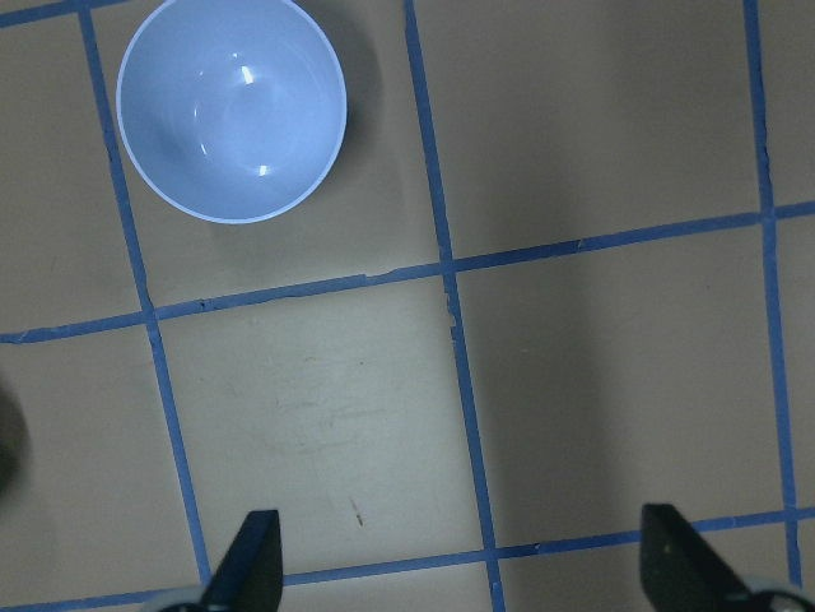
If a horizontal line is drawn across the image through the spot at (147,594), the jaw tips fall above it.
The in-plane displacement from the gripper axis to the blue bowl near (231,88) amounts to 14.7 centimeters left and 18.6 centimeters up.
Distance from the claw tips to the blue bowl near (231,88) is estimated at 37.9 centimeters.
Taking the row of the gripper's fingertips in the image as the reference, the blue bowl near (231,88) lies above it.
